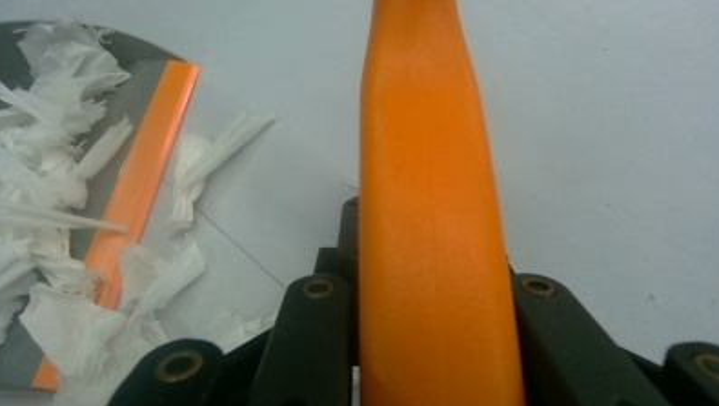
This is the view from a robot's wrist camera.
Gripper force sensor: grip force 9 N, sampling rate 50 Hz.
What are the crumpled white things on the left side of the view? Torn pieces of tissue-like paper
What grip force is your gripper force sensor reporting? The sensor reports a grip force of 9 N.
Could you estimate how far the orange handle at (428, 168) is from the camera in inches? 3.0 in
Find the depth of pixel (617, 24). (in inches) 8.4 in
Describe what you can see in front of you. A long, smooth orange handle-like object runs up the middle of the view, between the dark jaws of my gripper. On the left is part of a grey dustpan with an orange lip, holding a pile of crumpled white paper-like scraps. More scraps lie on the pale surface beside it.
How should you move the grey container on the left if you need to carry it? Keep it level and move it slowly so the light, loose contents don't spill out.
